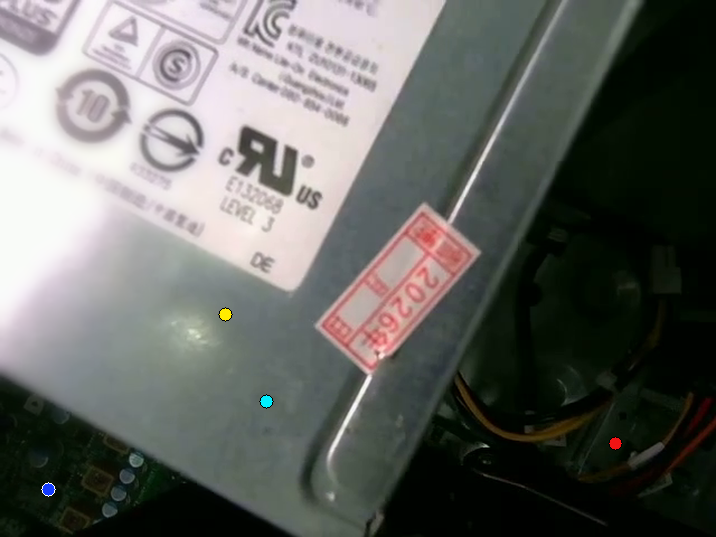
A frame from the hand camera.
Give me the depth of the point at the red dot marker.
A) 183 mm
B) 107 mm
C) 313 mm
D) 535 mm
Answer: A)
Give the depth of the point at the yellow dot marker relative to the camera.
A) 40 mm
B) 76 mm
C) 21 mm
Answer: A)
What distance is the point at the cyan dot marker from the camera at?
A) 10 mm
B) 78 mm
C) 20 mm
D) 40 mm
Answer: D)
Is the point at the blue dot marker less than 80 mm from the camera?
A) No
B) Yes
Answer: A)
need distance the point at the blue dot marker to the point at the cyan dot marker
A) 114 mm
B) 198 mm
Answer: B)
